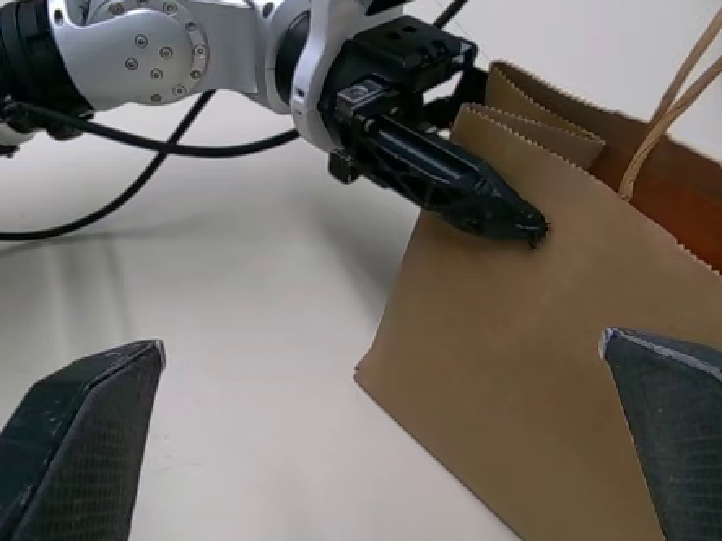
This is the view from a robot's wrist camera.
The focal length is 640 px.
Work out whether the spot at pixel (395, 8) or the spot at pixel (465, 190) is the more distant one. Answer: The spot at pixel (395, 8).
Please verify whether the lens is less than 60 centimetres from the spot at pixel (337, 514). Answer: Yep.
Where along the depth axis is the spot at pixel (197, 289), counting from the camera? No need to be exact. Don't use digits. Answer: Thirty-seven centimetres.
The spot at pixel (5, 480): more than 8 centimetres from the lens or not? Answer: Nope.
